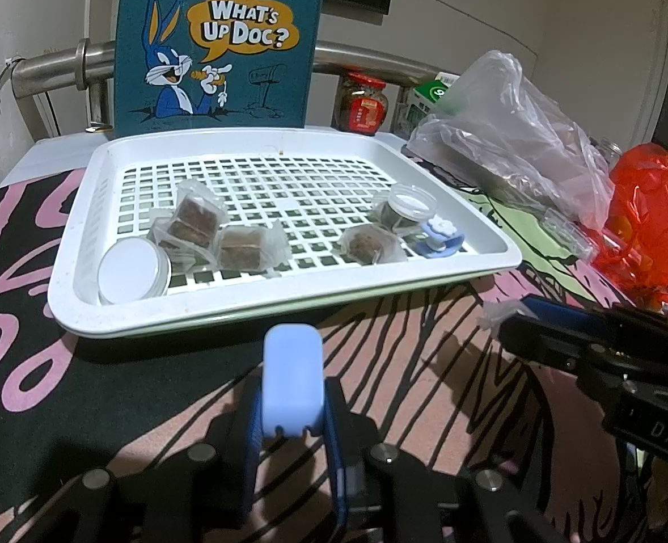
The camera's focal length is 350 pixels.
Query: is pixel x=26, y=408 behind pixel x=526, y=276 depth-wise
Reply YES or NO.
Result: NO
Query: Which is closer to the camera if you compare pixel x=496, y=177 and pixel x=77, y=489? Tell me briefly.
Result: Pixel x=77, y=489, by the look of it.
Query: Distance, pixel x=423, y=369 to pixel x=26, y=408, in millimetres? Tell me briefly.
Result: Close to 207mm.
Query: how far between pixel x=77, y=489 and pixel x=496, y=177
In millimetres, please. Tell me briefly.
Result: Straight line: 497mm.
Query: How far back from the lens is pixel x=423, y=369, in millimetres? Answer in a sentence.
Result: The depth is 184mm.
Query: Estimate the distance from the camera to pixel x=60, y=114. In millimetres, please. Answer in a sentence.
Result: Its depth is about 465mm.
